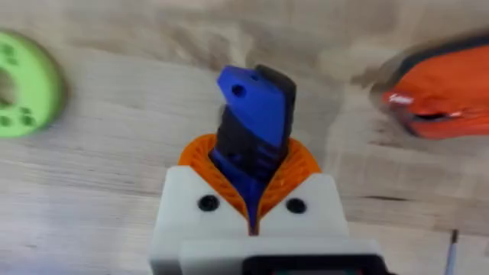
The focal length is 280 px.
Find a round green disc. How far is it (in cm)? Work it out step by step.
Location: (27, 66)
Opposite edges: (30, 41), (30, 132)
Apparent size = 132 - 41 = 91 px
Real size ~ 7.6 cm
Depth = focal length * real size / apparent size = 280 * 7.6 / 91 = 23.4 cm
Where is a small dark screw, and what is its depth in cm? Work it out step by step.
Location: (209, 201)
Opposite edges: (198, 203), (218, 203)
Apparent size = 218 - 198 = 20 px
Real size ~ 1.0 cm
Depth = focal length * real size / apparent size = 280 * 1.0 / 20 = 14.0 cm
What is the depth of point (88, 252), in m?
0.303
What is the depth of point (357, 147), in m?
0.293
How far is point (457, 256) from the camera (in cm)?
34.3
